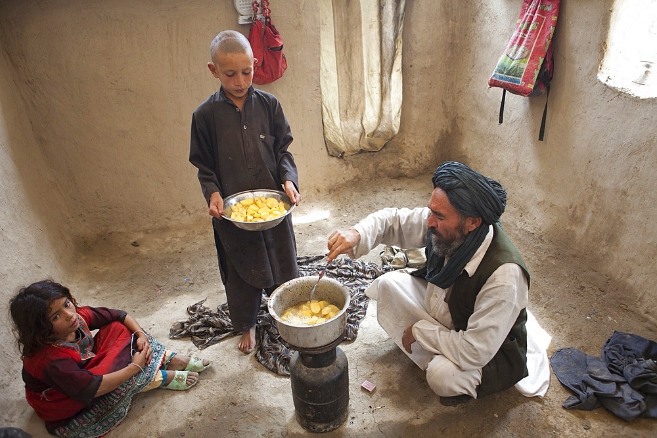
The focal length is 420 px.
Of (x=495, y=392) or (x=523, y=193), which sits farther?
(x=523, y=193)

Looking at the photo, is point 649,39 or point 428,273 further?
point 649,39

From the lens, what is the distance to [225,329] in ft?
9.84

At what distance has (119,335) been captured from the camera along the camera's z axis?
7.96ft

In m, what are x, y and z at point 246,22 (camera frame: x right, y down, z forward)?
(-0.71, -1.72, 3.71)

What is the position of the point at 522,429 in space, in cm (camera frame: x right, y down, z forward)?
(102, 111, 223)

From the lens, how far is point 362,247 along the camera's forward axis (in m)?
2.31

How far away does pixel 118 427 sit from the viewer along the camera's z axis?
2.33m

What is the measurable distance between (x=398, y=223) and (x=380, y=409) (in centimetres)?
105

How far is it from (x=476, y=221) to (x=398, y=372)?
3.65ft

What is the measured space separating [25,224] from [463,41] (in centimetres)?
431

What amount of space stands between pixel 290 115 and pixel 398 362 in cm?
265

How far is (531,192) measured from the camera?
145 inches

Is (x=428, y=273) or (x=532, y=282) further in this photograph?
(x=532, y=282)

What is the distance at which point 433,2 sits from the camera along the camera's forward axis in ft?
14.3

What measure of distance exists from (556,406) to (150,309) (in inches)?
111

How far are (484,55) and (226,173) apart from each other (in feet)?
9.82

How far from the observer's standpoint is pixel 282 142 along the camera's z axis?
257cm

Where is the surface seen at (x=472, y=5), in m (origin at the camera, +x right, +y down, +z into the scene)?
(1.44, -2.13, 4.25)

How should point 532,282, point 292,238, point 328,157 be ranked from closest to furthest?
point 292,238 < point 532,282 < point 328,157

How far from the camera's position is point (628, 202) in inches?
111

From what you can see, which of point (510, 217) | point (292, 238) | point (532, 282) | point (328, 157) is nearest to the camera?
point (292, 238)

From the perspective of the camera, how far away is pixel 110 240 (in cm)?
402
